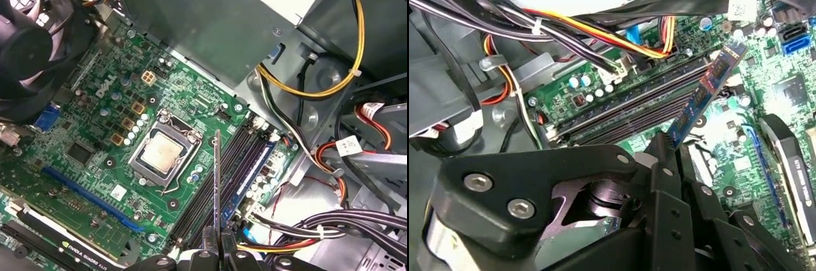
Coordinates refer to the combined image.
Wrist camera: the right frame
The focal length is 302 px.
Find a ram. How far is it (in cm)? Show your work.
Location: (707, 86)
Edges: (673, 140), (737, 43)
Span in pixels = √((737 − 673)² + (140 − 43)²) = 116 px
Physical span ≈ 5.8 cm
Distance from the camera = focal length × physical span ÷ span in pixels = 302 × 5.8 ÷ 116 = 15.1 cm
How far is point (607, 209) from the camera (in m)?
0.115
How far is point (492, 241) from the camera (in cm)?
7.0
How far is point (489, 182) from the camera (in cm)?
7.5
